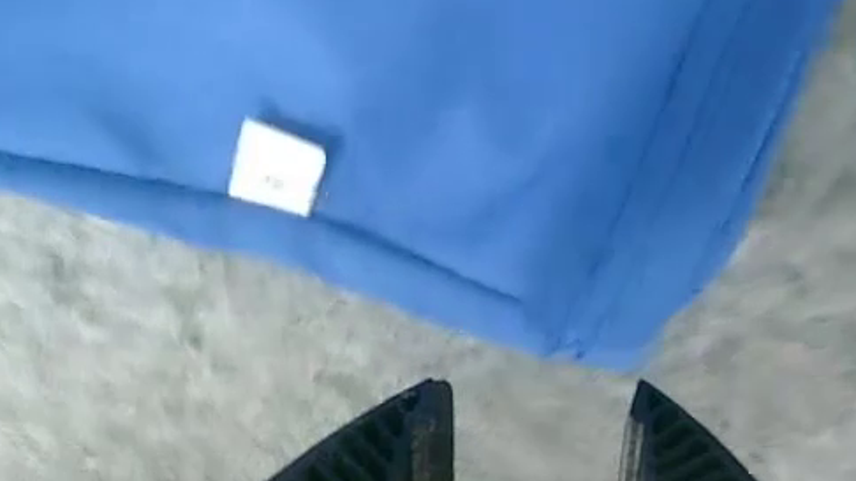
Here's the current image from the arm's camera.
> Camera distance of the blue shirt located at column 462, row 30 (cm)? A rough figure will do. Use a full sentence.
The camera is separated from the blue shirt located at column 462, row 30 by 14 centimetres.
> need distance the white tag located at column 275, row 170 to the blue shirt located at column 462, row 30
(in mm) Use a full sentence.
The real-world distance between the white tag located at column 275, row 170 and the blue shirt located at column 462, row 30 is approximately 47 millimetres.
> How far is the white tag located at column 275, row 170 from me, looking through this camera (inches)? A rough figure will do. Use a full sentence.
From where the picture was taken, the white tag located at column 275, row 170 is about 6 inches away.
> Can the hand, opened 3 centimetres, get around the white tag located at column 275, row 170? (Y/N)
Y
